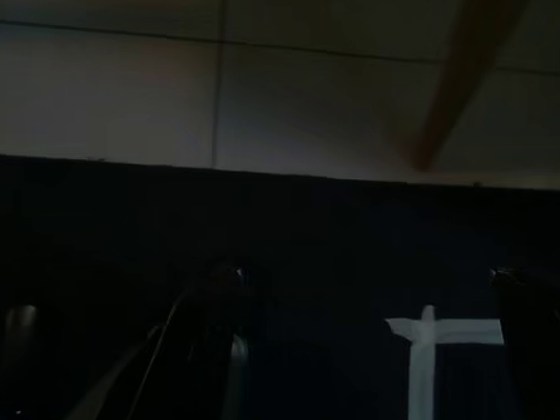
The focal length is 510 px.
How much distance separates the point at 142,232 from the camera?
0.550m

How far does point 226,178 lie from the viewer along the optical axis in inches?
22.19

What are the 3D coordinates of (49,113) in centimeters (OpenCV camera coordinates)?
(-24.3, -10.3, 55.7)

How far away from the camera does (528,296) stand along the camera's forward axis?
0.089 metres

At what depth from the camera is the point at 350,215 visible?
566 mm

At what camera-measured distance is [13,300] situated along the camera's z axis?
1.736 feet

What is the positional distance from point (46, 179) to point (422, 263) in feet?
1.349

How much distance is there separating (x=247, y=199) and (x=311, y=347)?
0.172m

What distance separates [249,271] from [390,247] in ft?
0.514

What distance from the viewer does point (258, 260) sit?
1.820 feet

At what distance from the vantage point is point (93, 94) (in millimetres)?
564

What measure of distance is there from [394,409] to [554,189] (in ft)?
1.044

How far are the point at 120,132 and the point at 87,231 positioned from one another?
110 millimetres

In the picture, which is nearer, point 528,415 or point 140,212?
point 528,415

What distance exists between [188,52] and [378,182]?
0.856 feet

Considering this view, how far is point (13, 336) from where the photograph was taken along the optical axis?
524 mm

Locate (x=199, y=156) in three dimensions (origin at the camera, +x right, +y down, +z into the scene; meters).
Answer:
(-0.087, -0.059, 0.565)

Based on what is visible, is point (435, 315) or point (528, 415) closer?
point (528, 415)

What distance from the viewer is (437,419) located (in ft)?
1.809

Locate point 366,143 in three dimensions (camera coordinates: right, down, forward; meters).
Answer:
(0.099, -0.076, 0.577)

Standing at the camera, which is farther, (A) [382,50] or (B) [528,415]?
(A) [382,50]
